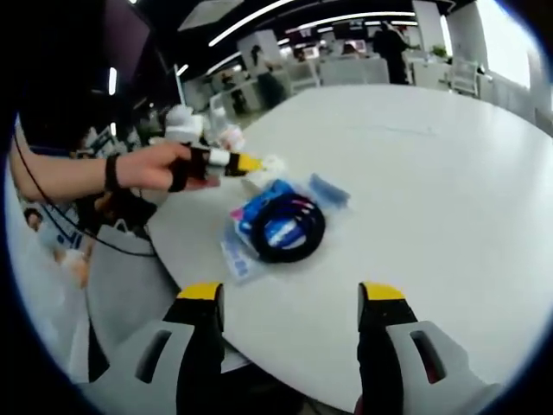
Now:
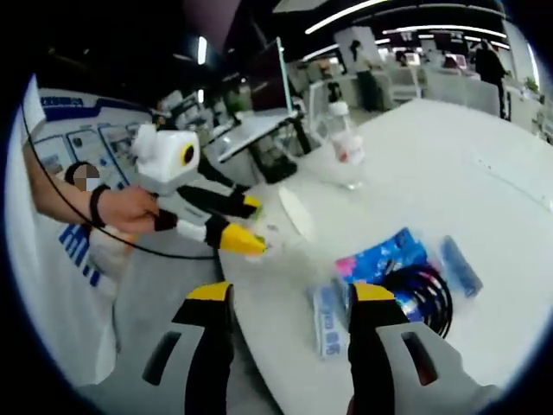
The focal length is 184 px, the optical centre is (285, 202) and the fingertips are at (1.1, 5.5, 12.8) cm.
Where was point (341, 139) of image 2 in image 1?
[225, 135]
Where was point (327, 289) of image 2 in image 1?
[228, 232]
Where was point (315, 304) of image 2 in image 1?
[221, 244]
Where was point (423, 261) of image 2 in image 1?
[291, 193]
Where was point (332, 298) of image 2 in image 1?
[232, 238]
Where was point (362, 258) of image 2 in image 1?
[249, 206]
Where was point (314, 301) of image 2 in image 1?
[220, 242]
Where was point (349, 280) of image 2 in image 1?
[241, 221]
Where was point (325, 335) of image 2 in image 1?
[234, 263]
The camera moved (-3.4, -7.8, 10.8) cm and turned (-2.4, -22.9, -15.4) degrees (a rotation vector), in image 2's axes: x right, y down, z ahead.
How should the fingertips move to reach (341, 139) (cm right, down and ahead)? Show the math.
Match in image 1: (225, 135)
Lens distortion: too large to triangulate
Depth by eye ≈ 30.4 cm
Right of the camera ≈ 10.1 cm
Down from the camera ≈ -11.3 cm
Offset = (right, down, depth) - fingertips = (10.1, -11.3, 30.4) - (1.1, 5.5, 12.8) = (9.0, -16.8, 17.6) cm
Between the fingers? no
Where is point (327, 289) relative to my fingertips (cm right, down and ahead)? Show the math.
Match in image 1: (228, 232)
Lens distortion: too large to triangulate
Depth by eye ≈ 21.1 cm
Right of the camera ≈ 5.4 cm
Down from the camera ≈ 11.0 cm
Offset = (right, down, depth) - fingertips = (5.4, 11.0, 21.1) - (1.1, 5.5, 12.8) = (4.3, 5.5, 8.3) cm
Between the fingers? no
